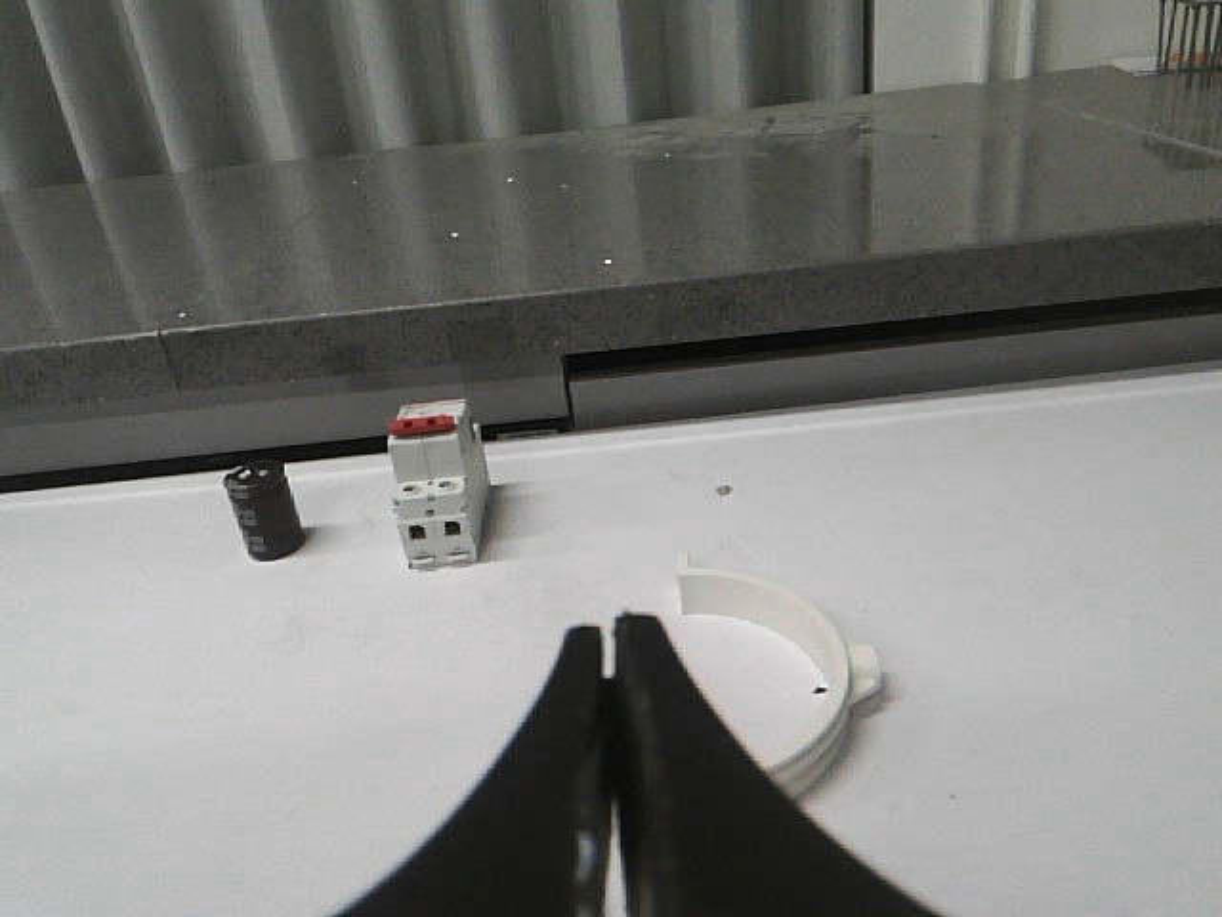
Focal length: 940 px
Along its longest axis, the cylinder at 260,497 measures 5.2cm.
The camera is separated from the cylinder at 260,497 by 48.6cm.
